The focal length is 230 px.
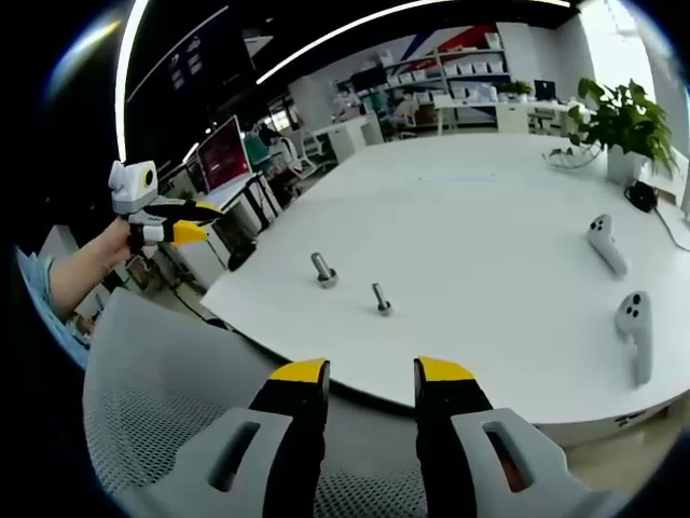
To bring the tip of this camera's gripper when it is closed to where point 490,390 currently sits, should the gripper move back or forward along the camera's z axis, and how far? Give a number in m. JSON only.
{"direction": "forward", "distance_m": 0.066}

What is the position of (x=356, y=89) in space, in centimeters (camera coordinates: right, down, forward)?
(-9.8, -296.8, 318.3)

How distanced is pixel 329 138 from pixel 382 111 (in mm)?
1292

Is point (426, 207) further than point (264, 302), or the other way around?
point (426, 207)

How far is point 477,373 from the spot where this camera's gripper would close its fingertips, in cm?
16.8

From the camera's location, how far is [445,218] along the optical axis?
0.461 metres

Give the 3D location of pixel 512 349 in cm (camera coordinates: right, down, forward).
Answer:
(18.3, 10.9, 21.8)

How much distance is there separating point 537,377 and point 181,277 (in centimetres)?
434.7

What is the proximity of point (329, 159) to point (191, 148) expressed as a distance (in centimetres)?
373.2

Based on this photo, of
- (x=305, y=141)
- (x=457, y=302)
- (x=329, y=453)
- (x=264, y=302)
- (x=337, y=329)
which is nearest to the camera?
(x=329, y=453)

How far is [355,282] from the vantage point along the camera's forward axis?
15.93 inches

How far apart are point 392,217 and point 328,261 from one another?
18.5 cm

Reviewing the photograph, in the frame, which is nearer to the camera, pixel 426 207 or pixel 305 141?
pixel 426 207

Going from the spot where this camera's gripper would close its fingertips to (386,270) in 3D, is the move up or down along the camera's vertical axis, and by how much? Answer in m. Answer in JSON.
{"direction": "up", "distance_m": 0.036}

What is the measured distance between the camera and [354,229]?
544 millimetres

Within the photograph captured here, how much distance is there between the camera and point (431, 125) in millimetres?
4034

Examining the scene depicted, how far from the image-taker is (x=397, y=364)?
0.263 metres

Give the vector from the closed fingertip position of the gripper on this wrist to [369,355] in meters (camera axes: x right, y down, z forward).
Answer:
(-0.001, 0.073, 0.157)

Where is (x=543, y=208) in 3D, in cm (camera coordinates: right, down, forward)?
(40.0, -11.1, 37.6)

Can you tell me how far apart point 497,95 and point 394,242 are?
10.715 feet

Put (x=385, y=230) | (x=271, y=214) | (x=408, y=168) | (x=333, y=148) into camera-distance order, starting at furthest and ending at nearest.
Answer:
(x=333, y=148) → (x=271, y=214) → (x=408, y=168) → (x=385, y=230)

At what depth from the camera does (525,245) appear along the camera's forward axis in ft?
1.074

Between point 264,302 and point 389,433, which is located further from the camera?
point 264,302

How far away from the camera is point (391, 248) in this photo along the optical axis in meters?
0.441

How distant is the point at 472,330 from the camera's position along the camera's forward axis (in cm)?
26.0

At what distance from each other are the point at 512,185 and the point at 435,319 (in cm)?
44.4

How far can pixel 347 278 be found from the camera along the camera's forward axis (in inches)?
16.43
